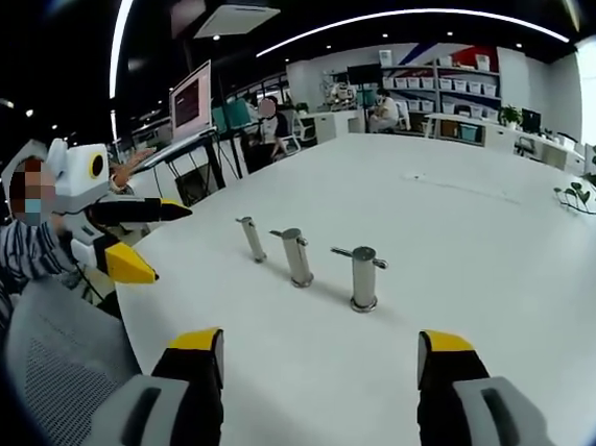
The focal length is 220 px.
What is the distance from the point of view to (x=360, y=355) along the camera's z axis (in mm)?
152

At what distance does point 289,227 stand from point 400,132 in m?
4.41

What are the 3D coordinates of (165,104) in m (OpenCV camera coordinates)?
(-3.293, -2.972, 4.175)

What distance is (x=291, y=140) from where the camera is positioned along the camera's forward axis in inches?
101.48

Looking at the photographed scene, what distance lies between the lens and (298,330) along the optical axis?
187 millimetres

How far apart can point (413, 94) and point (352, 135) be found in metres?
4.49

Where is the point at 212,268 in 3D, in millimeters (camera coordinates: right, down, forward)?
(-123, 63, 296)

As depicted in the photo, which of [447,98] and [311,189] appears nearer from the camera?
[311,189]

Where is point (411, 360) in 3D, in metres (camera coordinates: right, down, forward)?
(0.091, 0.110, 0.135)

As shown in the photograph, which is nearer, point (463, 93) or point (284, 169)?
point (284, 169)

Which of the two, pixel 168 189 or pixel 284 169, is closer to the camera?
pixel 284 169

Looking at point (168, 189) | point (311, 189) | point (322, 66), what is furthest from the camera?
point (322, 66)

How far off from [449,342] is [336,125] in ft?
11.78

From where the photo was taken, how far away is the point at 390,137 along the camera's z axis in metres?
0.92

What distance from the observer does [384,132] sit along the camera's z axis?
12.477 ft

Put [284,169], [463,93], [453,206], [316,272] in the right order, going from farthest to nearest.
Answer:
[463,93], [284,169], [453,206], [316,272]

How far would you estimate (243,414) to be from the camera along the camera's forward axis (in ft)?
0.39

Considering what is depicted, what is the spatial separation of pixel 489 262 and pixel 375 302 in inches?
6.49

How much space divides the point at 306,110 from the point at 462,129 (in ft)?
10.61

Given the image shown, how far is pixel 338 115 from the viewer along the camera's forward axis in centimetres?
324.3

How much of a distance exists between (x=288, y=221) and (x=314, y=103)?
5.95m

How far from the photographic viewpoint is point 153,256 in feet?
1.18

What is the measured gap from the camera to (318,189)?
474 millimetres
